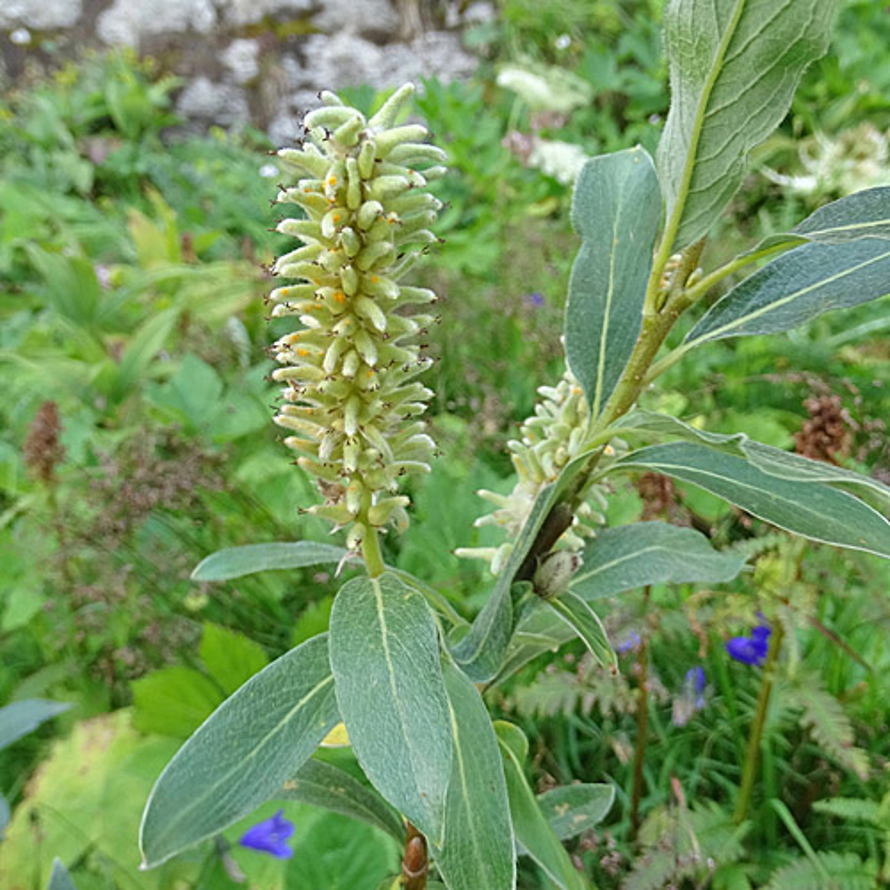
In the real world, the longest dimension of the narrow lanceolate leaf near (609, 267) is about 37 millimeters.
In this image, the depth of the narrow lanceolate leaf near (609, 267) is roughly 165 millimeters.
